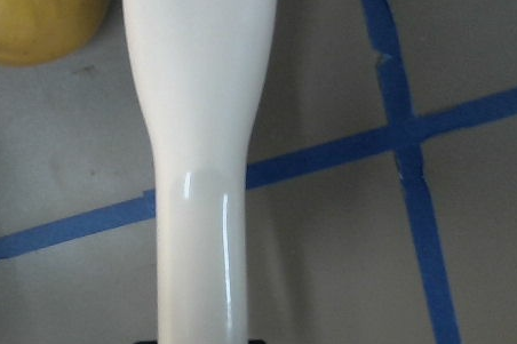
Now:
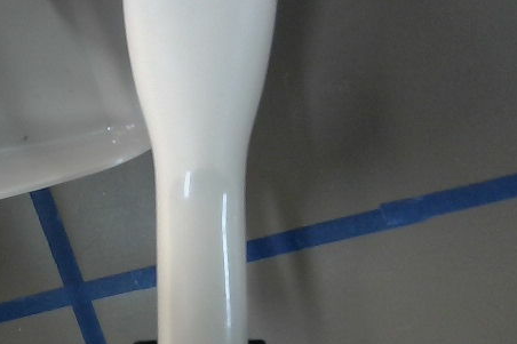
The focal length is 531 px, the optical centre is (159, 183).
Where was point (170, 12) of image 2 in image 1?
moved
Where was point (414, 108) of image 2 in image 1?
hidden
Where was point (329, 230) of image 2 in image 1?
[96, 219]
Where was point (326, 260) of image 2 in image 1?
[97, 249]
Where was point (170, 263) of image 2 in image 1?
moved
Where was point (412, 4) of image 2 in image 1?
out of view
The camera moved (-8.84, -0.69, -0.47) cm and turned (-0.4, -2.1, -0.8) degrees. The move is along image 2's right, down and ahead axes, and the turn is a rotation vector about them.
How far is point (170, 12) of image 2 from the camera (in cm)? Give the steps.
In image 1: it moved, so can't triangulate
Depth by eye ≈ 13.2 cm
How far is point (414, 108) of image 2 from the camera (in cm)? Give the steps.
In image 1: hidden, so can't triangulate
Depth by eye ≈ 20.4 cm
